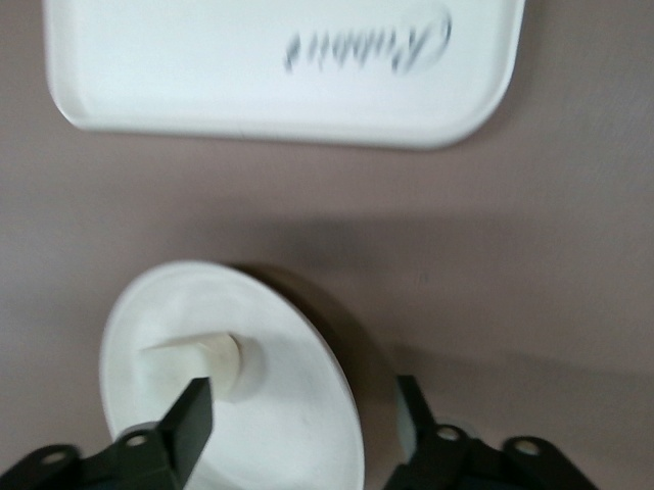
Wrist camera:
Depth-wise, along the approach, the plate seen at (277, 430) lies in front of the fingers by 70 mm.
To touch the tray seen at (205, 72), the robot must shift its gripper 62 mm to the left, 154 mm up and 89 mm forward.
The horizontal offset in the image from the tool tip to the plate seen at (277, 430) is 20 mm to the left.
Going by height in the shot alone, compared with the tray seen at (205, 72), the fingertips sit lower.
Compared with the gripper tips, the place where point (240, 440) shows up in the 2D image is lower.
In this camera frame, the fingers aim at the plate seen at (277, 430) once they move down.
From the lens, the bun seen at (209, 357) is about 217 mm away.
